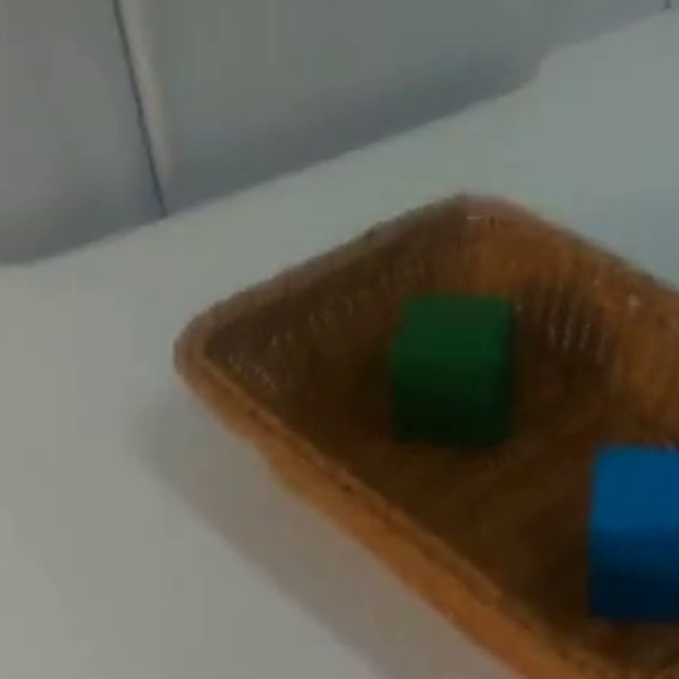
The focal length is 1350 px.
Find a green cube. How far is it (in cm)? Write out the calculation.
Position in the image: (454, 379)
Edges: (452, 295), (452, 443)
Apparent span = 443 - 295 = 148 px
Actual span ≈ 6.6 cm
Distance from the camera = focal length * actual span / apparent span = 1350 * 6.6 / 148 = 60.2 cm
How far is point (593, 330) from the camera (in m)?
0.628
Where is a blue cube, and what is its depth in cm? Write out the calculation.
Position in the image: (660, 498)
Edges: (656, 450), (656, 622)
Apparent span = 622 - 450 = 172 px
Actual span ≈ 6.7 cm
Distance from the camera = focal length * actual span / apparent span = 1350 * 6.7 / 172 = 52.6 cm
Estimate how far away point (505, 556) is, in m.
0.557
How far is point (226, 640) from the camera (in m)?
0.536
